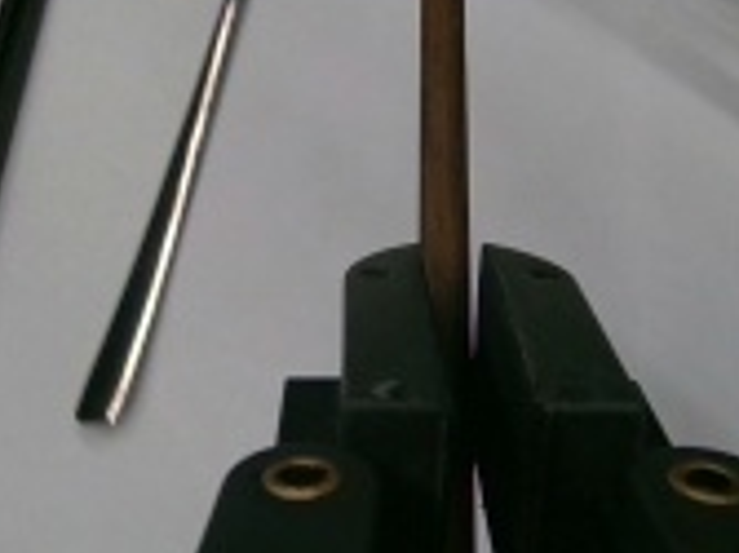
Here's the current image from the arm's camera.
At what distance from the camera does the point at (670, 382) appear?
about 17.8 cm
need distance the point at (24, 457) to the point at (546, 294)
about 13.5 cm
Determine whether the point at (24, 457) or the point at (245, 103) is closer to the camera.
the point at (24, 457)
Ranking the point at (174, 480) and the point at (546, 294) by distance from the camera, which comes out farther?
the point at (174, 480)
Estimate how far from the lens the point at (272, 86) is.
about 22.8 cm
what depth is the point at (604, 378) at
about 7.5 cm
